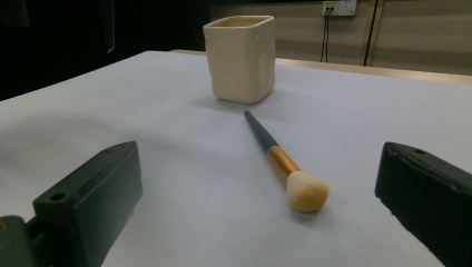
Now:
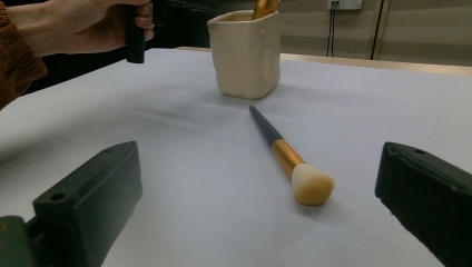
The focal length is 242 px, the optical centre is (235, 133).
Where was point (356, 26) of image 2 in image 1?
[350, 31]
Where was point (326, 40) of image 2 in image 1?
[320, 46]
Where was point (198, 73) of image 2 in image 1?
[193, 77]
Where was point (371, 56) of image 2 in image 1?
[364, 62]
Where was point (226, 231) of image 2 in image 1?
[221, 239]
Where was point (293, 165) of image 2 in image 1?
[288, 172]
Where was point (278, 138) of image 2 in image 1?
[274, 144]
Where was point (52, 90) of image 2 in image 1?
[44, 92]
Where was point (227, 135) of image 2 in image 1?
[222, 140]
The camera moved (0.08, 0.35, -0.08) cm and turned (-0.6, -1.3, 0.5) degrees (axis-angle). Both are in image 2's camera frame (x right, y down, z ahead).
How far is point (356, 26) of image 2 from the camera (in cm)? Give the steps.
Same point in image 1: (350, 31)
Lens distortion: small
With the camera's turn undone = (350, 31) rotated by (0.6, 1.3, -0.5) degrees = (356, 26)
Parallax in x = 356 - 356 = 0 px, too small to triangulate
Depth ~ 131.2 cm
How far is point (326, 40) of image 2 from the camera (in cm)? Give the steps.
Same point in image 1: (320, 46)
Lens distortion: small
With the camera's turn undone = (320, 46) rotated by (0.6, 1.3, -0.5) degrees = (326, 42)
Parallax in y = 42 - 40 = 2 px, too small to triangulate
Depth ~ 142.6 cm
